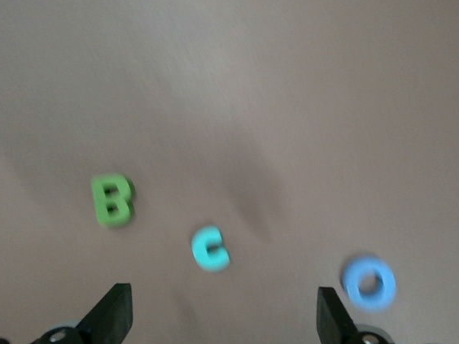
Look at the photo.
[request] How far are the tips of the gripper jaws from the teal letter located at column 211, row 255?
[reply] Around 4.6 centimeters.
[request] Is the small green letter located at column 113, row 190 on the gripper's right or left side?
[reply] Left.
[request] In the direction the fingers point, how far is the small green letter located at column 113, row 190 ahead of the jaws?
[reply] Around 5.1 centimeters.
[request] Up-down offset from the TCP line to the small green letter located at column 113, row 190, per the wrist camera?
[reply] Up 5.2 centimeters.
